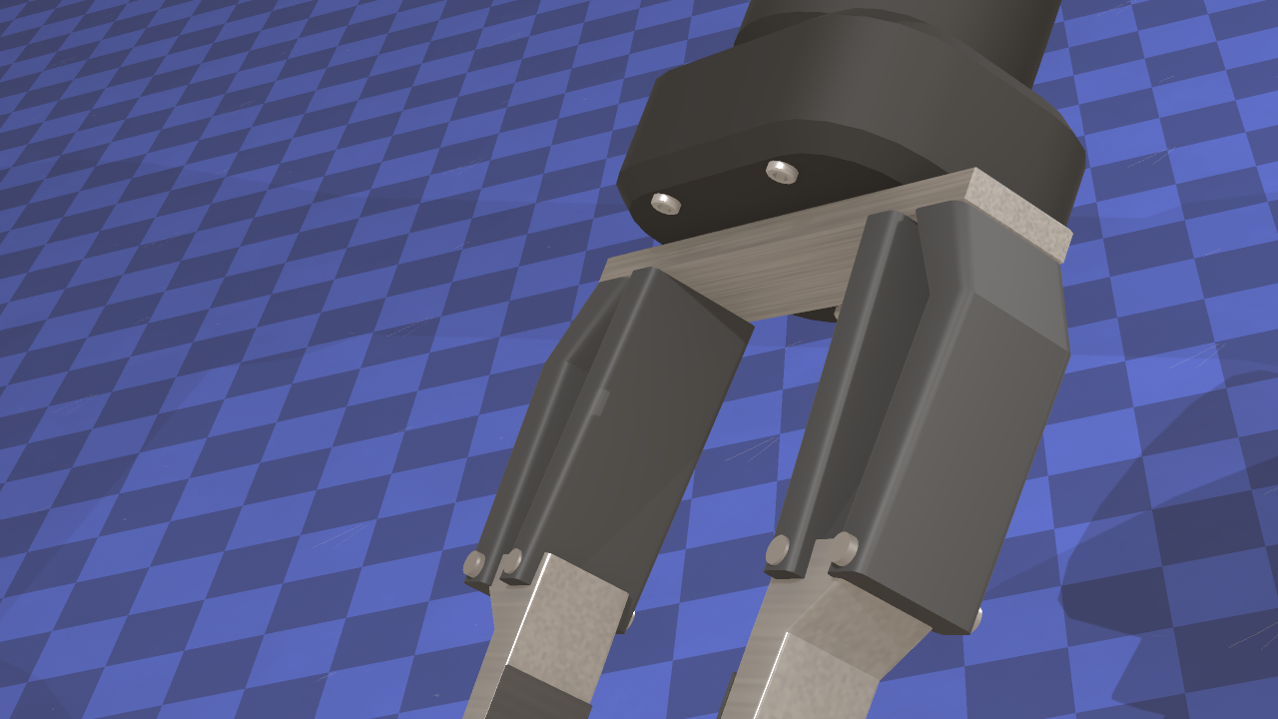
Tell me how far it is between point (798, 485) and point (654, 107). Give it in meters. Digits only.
0.090
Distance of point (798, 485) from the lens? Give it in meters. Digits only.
0.345
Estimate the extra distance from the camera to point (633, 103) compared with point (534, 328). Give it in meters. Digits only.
0.195
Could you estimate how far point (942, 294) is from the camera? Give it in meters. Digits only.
0.340
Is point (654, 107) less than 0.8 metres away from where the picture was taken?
Yes.
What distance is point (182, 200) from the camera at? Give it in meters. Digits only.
1.360
